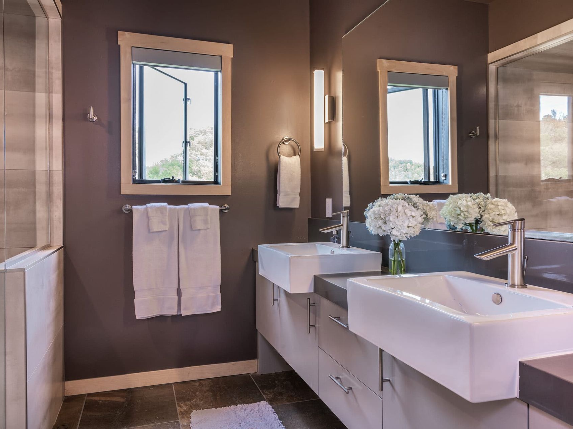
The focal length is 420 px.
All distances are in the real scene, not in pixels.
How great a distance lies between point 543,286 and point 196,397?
1.96 metres

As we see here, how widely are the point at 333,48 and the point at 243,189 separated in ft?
3.44

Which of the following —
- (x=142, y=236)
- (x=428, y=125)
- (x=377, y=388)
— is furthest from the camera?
(x=142, y=236)

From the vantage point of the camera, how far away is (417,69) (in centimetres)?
180

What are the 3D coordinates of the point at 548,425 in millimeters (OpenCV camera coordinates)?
(470, 378, 754)

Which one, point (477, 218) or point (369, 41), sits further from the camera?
point (369, 41)

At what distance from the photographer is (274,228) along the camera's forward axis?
2848mm

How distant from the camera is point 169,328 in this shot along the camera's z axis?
2.63m

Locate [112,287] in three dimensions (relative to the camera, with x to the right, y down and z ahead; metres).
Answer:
(-1.04, 0.44, 2.53)

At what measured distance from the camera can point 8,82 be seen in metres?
1.57

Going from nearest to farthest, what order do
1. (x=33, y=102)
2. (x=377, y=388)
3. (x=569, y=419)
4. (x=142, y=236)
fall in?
1. (x=569, y=419)
2. (x=377, y=388)
3. (x=33, y=102)
4. (x=142, y=236)

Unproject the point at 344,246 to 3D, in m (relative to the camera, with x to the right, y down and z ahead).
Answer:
(0.31, 0.17, 2.24)

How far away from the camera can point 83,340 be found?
2.47 meters

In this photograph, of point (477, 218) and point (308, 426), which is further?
point (308, 426)

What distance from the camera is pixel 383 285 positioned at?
1.26 metres

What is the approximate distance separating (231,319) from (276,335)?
509 mm

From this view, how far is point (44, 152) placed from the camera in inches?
87.9

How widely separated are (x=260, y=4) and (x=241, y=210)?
137cm

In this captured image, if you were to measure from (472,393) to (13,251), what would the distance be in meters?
1.68

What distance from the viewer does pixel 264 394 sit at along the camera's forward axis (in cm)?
247

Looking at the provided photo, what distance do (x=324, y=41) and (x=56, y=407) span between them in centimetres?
262

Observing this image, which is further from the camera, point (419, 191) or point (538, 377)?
point (419, 191)

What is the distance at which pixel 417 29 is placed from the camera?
1822mm
